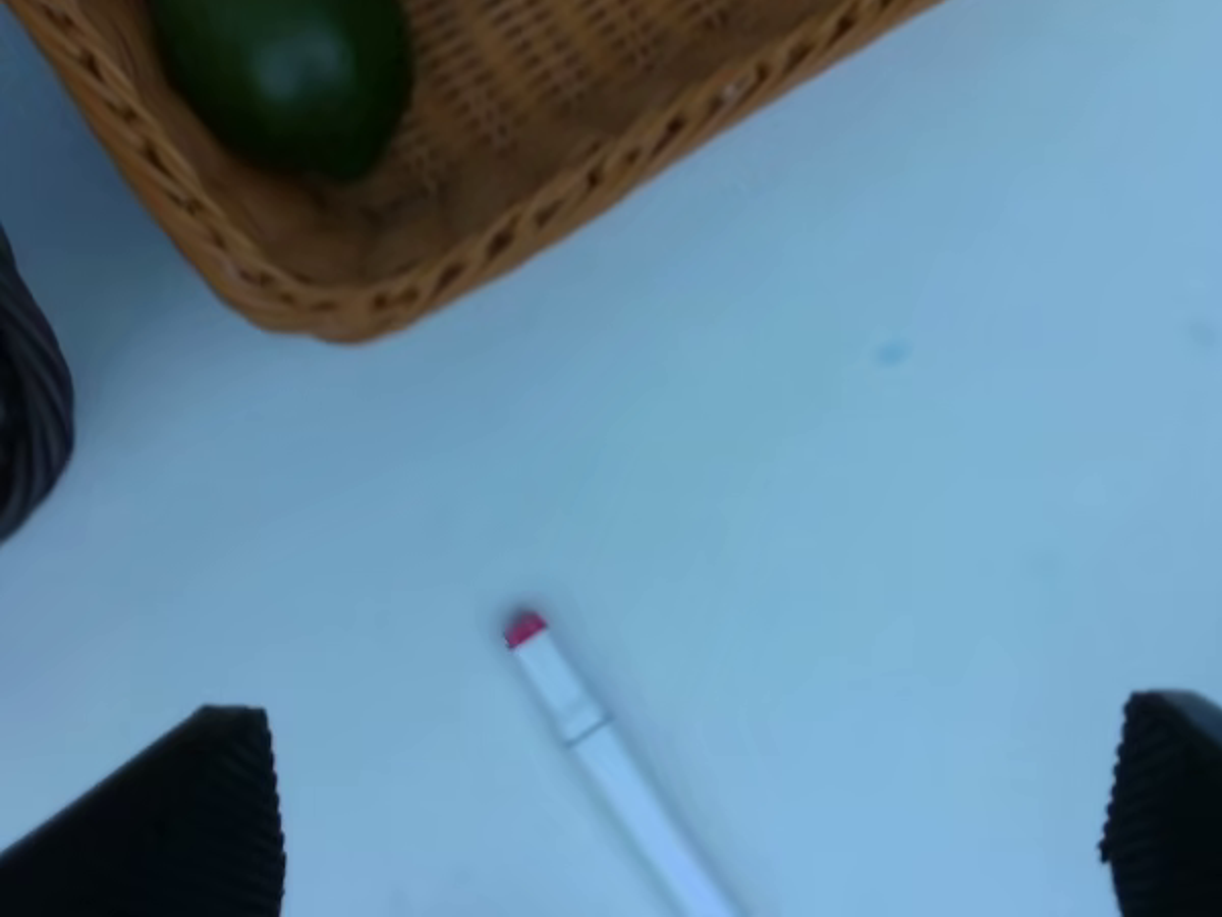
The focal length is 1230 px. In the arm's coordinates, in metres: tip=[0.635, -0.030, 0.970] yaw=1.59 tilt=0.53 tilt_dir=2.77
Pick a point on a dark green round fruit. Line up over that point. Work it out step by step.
Dark green round fruit: at (282, 31)
Where the gripper would land: (498, 605)
Offset right in the image ≈ -0.054 m
Offset up in the image ≈ 0.137 m
Image right, in the arm's axes = (cos(yaw), sin(yaw)) = (cos(1.59), sin(1.59)) = (-0.019, 1.000)
Image up, in the arm's axes = (-sin(yaw), cos(yaw)) = (-1.000, -0.019)
Move = offset right × image right + offset up × image up = -0.054 × (-0.019, 1.000) + 0.137 × (-1.000, -0.019) = (-0.136, -0.057) m
Goal = tip + move = (0.635, -0.030) + (-0.136, -0.057) = (0.499, -0.087) m
Distance to move = √((-0.136)² + (-0.057)²) = 0.147 m
Lined up to begin with (within 0.02 m)? 0.147 ≥ 0.02, so no
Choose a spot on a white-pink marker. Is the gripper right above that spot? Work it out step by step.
White-pink marker: at (585, 728)
Where the gripper would land: (498, 605)
Offset right in the image ≈ 0.025 m
Offset up in the image ≈ -0.035 m
Image right, in the arm's axes = (cos(yaw), sin(yaw)) = (cos(1.59), sin(1.59)) = (-0.019, 1.000)
Image up, in the arm's axes = (-sin(yaw), cos(yaw)) = (-1.000, -0.019)
Move = offset right × image right + offset up × image up = 0.025 × (-0.019, 1.000) + (-0.035) × (-1.000, -0.019) = (0.035, 0.026) m
Goal = tip + move = (0.635, -0.030) + (0.035, 0.026) = (0.670, -0.004) m
Distance to move = √(0.035² + 0.026²) = 0.044 m
Lined up (within 0.02 m)? 0.044 ≥ 0.02, so no
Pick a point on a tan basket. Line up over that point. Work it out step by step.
Tan basket: at (585, 60)
Where the gripper would land: (498, 605)
Offset right in the image ≈ 0.024 m
Offset up in the image ≈ 0.153 m
Image right, in the arm's axes = (cos(yaw), sin(yaw)) = (cos(1.59), sin(1.59)) = (-0.019, 1.000)
Image up, in the arm's axes = (-sin(yaw), cos(yaw)) = (-1.000, -0.019)
Move = offset right × image right + offset up × image up = 0.024 × (-0.019, 1.000) + 0.153 × (-1.000, -0.019) = (-0.153, 0.021) m
Goal = tip + move = (0.635, -0.030) + (-0.153, 0.021) = (0.482, -0.009) m
Distance to move = √((-0.153)² + 0.021²) = 0.154 m
Lined up to begin with (within 0.02 m)? 0.154 ≥ 0.02, so no
